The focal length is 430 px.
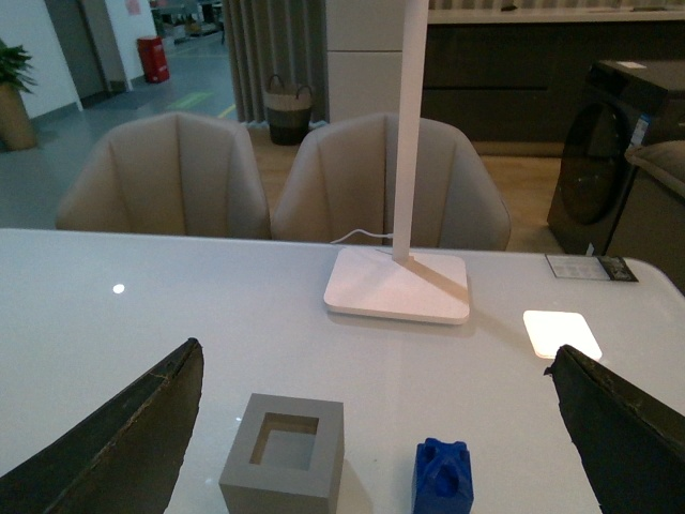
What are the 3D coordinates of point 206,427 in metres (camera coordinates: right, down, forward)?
(-0.154, 0.186, 0.476)

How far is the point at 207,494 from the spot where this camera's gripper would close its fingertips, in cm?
39.7

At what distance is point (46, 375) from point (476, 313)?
1.984ft

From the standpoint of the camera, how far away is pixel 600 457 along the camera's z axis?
0.274 ft

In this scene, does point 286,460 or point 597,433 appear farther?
point 286,460

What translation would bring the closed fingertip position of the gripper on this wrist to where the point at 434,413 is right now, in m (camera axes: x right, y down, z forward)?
(0.097, 0.153, 0.390)

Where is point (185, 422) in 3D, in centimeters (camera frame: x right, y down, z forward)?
(-3.3, 3.4, 8.9)

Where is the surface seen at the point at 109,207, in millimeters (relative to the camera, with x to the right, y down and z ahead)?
(-536, -127, 974)

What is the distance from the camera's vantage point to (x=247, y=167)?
93.6cm

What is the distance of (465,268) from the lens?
0.72 m

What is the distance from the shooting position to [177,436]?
86 mm

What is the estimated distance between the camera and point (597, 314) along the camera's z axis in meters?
0.65

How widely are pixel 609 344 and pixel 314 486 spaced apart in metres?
0.48

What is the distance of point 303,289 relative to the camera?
71.0 centimetres

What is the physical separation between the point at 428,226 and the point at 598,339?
42.1 cm

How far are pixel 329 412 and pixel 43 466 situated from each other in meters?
0.35

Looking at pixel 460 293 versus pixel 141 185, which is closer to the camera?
pixel 460 293

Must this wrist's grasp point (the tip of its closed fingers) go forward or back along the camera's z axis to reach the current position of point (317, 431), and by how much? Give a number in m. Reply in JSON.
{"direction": "forward", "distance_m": 0.278}

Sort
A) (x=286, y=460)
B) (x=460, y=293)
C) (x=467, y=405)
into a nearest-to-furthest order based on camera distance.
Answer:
(x=286, y=460) → (x=467, y=405) → (x=460, y=293)

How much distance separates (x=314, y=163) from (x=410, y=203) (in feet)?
1.15

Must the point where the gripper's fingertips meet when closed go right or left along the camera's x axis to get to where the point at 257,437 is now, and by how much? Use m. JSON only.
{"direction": "left", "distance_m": 0.083}

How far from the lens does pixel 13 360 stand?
57.2cm

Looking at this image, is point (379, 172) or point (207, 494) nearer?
point (207, 494)

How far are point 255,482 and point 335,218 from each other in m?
0.69

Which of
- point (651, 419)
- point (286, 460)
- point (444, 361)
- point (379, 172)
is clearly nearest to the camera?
point (651, 419)

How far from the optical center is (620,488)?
79 millimetres

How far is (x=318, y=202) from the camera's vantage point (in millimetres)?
936
